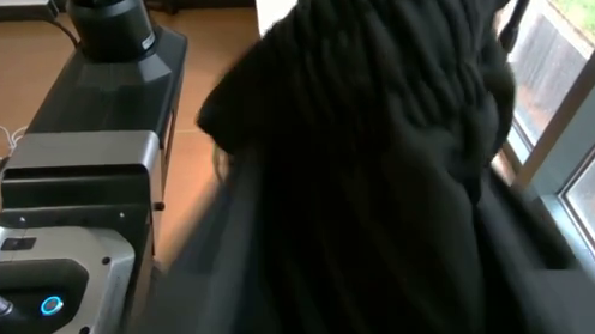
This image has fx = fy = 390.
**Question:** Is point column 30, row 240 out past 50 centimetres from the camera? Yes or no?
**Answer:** No.

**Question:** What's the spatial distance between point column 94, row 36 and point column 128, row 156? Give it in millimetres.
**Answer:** About 175 millimetres, straight-line.

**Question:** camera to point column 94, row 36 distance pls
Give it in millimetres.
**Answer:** That's 483 millimetres.

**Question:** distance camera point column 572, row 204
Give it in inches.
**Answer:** Its depth is about 50.5 inches.

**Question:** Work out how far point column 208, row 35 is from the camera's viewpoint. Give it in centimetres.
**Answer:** I'd estimate 211.8 centimetres.

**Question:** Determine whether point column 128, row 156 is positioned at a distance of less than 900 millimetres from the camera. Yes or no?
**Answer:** Yes.

